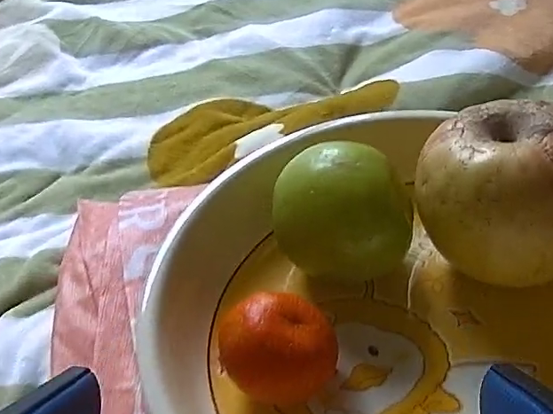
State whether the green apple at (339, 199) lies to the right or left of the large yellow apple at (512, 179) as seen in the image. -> Left.
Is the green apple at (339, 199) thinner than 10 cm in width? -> Yep.
